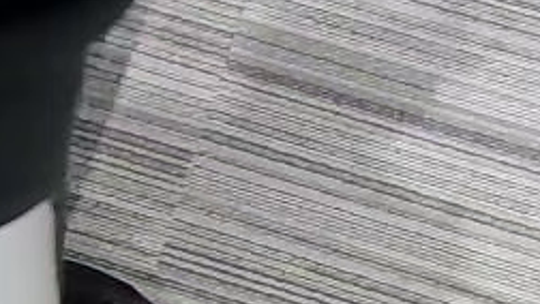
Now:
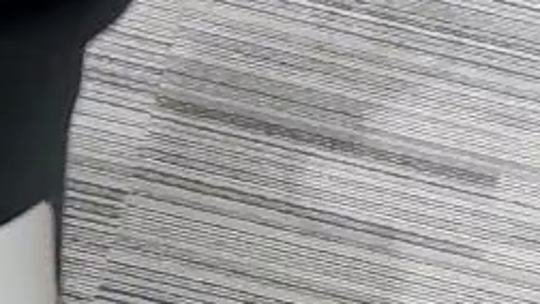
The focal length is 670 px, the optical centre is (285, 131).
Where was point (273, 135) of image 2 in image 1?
[341, 105]
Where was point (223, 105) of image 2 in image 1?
[293, 72]
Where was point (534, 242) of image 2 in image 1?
out of view
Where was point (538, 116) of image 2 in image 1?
out of view
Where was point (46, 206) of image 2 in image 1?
on the gripper
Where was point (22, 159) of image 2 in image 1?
on the gripper
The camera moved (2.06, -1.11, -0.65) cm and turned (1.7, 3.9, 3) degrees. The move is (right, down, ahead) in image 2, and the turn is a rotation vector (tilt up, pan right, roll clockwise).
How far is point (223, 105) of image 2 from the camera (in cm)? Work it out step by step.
Match in image 1: (293, 72)
Lens distortion: small
Corrected for the turn = (293, 72) rotated by (-1.7, -3.9, -3) degrees = (245, 93)
Parallax in x = 245 - 223 = 22 px
Pixels from centre = 245 - 285 = -40 px
Depth = (focal length × move right - pixels from centre × move ahead) / parallax = (670 × 2.06 - (-40) × (-0.65)) / 22 = (1380.2 - 26) / 22 = 1354.2 / 22 = 61.6 cm
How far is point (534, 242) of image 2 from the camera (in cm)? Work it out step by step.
Match in image 1: out of view, so can't triangulate
Depth ≈ 58.7 cm
